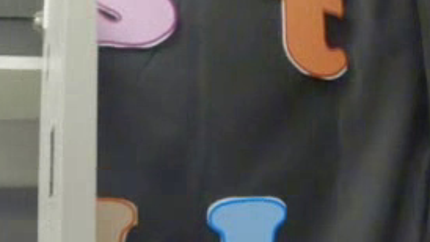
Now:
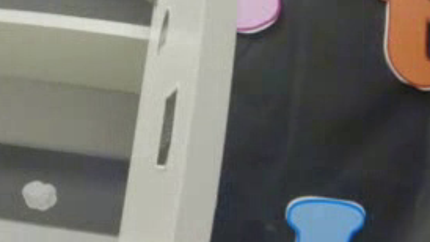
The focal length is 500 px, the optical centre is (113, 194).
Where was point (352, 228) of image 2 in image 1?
[275, 223]
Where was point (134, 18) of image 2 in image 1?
[27, 48]
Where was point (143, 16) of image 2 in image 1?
[35, 46]
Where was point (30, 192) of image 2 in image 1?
out of view
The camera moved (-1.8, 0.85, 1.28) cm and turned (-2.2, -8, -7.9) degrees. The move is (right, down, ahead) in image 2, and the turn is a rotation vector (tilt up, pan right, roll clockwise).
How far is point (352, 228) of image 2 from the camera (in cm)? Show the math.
Match in image 1: (275, 223)
Lens distortion: too large to triangulate
Estimated depth: about 82.5 cm
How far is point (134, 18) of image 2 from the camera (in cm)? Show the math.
Match in image 1: (27, 48)
Lens distortion: too large to triangulate
Estimated depth: about 74.1 cm
